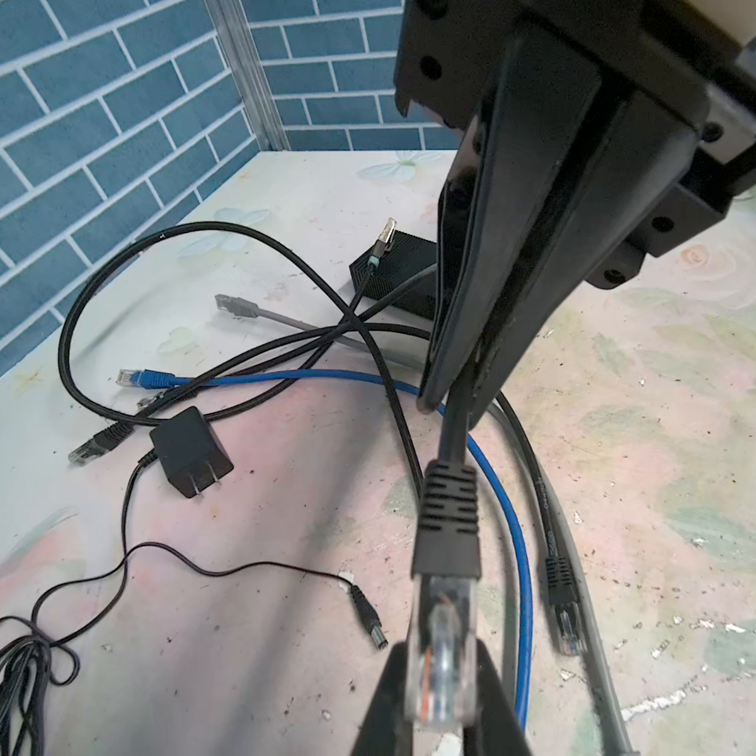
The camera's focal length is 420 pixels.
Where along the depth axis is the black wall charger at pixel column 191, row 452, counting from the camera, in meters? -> 0.281 meters or so.
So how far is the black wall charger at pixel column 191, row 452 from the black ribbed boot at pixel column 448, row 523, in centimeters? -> I'd say 25.9 centimeters.
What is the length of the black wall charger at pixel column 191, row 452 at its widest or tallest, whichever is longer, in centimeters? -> Looks like 5.4 centimeters.
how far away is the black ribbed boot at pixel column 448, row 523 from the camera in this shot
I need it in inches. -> Somewhere near 3.2 inches.
